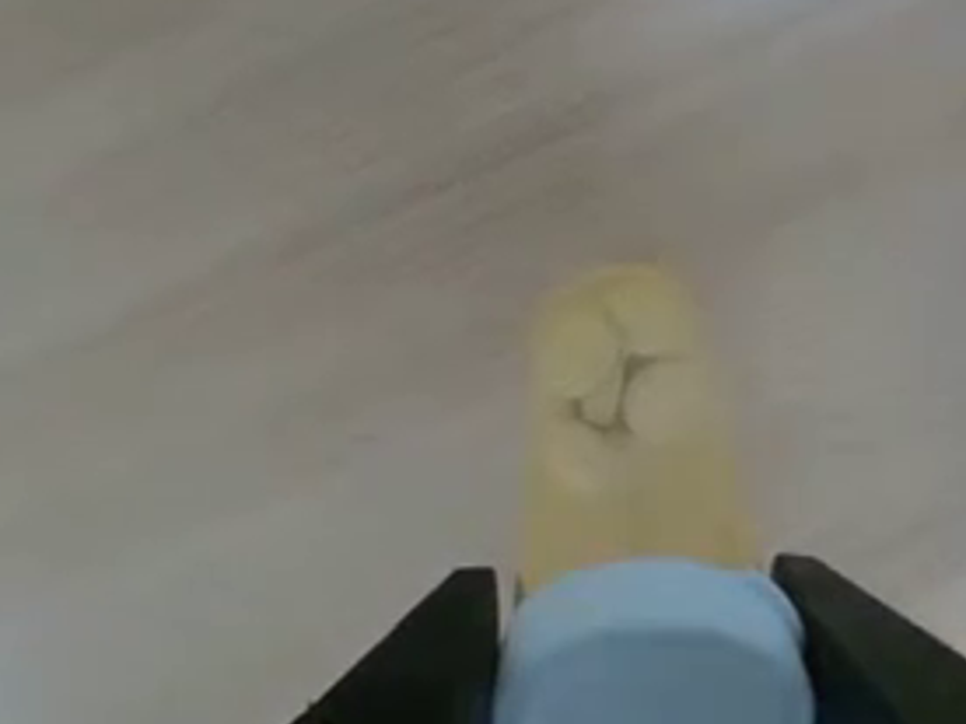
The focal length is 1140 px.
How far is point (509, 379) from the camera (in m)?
0.152
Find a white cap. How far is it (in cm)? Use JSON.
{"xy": [656, 708], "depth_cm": 8.5}
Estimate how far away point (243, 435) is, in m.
0.154
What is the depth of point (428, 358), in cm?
15.0
